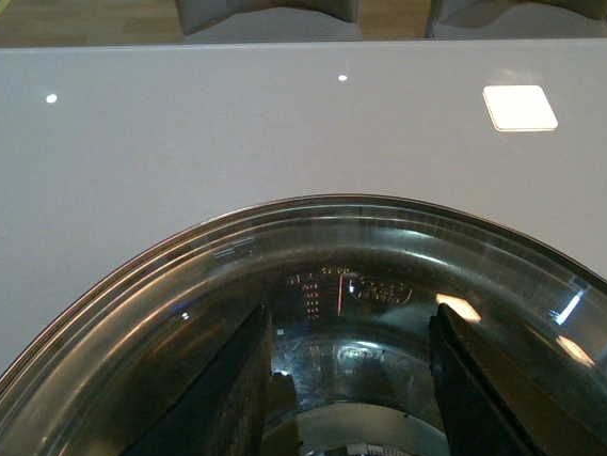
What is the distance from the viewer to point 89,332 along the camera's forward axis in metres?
0.147

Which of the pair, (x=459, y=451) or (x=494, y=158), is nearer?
(x=459, y=451)

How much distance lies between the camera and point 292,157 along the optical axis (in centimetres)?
40.3

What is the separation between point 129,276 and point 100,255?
0.221 metres

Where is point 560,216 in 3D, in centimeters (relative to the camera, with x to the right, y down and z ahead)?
(21.6, -1.0, 35.1)

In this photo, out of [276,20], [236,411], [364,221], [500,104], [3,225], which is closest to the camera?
[236,411]

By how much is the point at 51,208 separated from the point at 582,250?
45.2 cm

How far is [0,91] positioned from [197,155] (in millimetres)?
270

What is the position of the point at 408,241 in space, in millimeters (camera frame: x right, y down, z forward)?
(45, 6, 183)

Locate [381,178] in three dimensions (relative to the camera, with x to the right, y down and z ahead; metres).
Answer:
(0.070, -0.044, 0.383)

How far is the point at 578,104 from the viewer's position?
428 millimetres

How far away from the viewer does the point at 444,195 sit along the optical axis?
369 mm

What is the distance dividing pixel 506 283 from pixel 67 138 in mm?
434

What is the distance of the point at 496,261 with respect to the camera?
174mm

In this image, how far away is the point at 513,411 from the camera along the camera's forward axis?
6.5 centimetres

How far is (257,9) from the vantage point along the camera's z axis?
1.132 m

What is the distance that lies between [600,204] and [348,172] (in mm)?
217

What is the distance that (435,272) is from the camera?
0.180 meters

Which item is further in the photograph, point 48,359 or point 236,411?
point 48,359

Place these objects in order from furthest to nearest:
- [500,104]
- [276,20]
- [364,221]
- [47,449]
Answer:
[276,20], [500,104], [364,221], [47,449]

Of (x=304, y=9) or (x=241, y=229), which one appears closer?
(x=241, y=229)

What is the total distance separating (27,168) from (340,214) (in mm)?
369

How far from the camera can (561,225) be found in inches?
13.63
